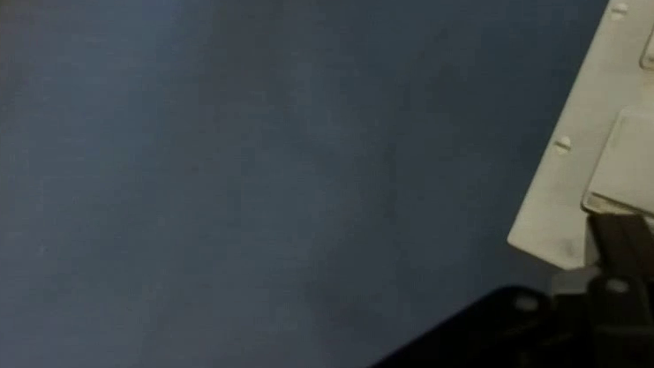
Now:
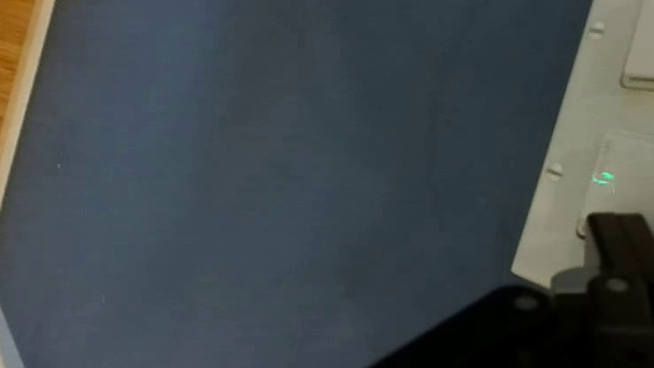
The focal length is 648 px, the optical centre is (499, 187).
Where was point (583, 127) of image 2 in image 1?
[597, 103]
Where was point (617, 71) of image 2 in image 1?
[637, 51]
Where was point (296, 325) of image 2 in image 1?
[265, 284]
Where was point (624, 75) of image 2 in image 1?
[644, 56]
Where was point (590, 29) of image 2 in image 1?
[612, 9]
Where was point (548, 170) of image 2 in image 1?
[556, 143]
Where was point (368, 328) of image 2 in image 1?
[344, 291]
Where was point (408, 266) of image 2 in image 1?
[394, 231]
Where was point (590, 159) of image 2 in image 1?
[602, 134]
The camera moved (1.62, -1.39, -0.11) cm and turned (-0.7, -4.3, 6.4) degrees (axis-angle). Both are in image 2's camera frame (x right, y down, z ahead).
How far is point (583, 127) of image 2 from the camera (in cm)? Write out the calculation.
Match in image 1: (597, 103)
Lens distortion: small
Without the rotation = (597, 103) rotated by (0.7, 4.3, -6.4) degrees = (637, 80)
Shift in x = 637 - 583 = 54 px
Pixels from centre = 637 - 499 = 138 px
Depth = (focal length * move right - pixels from centre * move ahead) / shift = (648 * 1.62 - 138 * (-0.11)) / 54 = (1049.76 - (-15.18)) / 54 = 1064.94 / 54 = 19.7 cm
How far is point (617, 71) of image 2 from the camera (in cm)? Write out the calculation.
Match in image 1: (637, 51)
Lens distortion: small
Without the rotation = (637, 51) rotated by (0.7, 4.3, -6.4) degrees = (672, 23)
Shift in x = 672 - 617 = 55 px
Pixels from centre = 672 - 499 = 173 px
Depth = (focal length * move right - pixels from centre * move ahead) / shift = (648 * 1.62 - 173 * (-0.11)) / 55 = (1049.76 - (-19.03)) / 55 = 1068.79 / 55 = 19.4 cm
